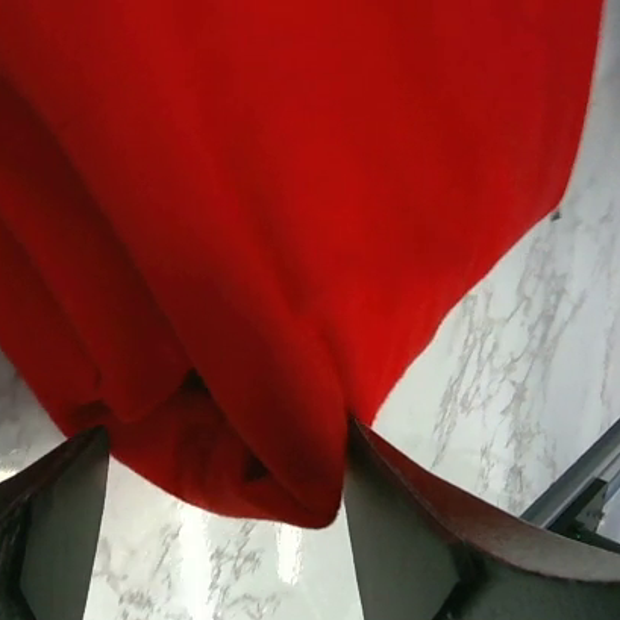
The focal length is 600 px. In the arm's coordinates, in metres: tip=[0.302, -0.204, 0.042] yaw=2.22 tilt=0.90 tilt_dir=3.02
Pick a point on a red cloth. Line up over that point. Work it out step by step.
Red cloth: at (252, 196)
Going straight down, the gripper lands at: (221, 440)
Gap right in the picture ≈ 0.012 m
Gap up in the picture ≈ 0.059 m
Picture right, in the arm's axes = (cos(yaw), sin(yaw)) = (cos(2.22), sin(2.22)) = (-0.605, 0.797)
Picture up, in the arm's axes = (-sin(yaw), cos(yaw)) = (-0.797, -0.605)
Move = gap right × picture right + gap up × picture up = 0.012 × (-0.605, 0.797) + 0.059 × (-0.797, -0.605) = (-0.054, -0.026) m
Target = tip + move = (0.302, -0.204) + (-0.054, -0.026) = (0.248, -0.230) m
Length of the move = √((-0.054)² + (-0.026)²) = 0.060 m
Lined up before the move (within 0.02 m)? 0.060 ≥ 0.02, so no
